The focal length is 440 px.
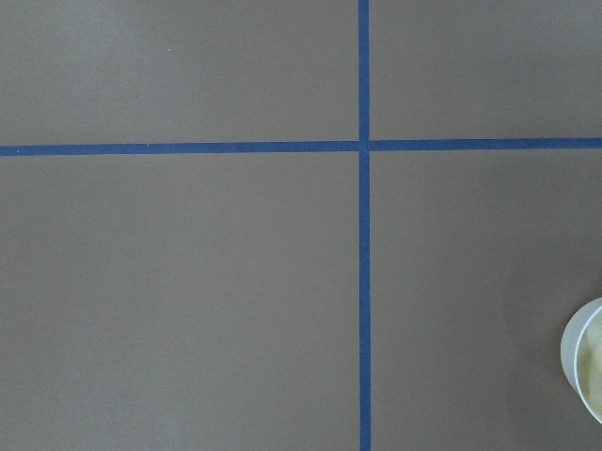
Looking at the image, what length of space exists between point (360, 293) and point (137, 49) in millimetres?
328

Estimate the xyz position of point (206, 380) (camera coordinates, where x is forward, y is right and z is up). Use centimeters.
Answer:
(42.7, -9.3, -14.8)

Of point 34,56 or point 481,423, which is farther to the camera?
point 34,56

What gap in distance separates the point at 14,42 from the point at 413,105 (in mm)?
410

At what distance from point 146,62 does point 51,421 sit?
0.373 m

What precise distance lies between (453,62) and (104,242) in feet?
1.252

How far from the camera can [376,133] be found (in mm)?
418

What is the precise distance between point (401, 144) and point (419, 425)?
266 mm

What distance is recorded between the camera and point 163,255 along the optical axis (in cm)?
43.3

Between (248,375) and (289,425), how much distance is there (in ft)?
0.200

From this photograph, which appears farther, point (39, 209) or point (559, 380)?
point (39, 209)

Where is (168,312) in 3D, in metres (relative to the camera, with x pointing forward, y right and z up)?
(0.431, -0.130, -0.083)

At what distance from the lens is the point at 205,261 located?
0.429 m

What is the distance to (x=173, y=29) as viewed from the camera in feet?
1.429

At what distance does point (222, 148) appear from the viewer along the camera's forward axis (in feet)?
1.410

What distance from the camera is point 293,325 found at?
16.60 inches

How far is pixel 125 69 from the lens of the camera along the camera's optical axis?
1.439 feet

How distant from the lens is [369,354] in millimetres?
416

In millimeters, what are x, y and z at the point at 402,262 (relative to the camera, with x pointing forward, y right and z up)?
(415, 95, -33)

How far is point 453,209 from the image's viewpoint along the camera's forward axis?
0.411 metres
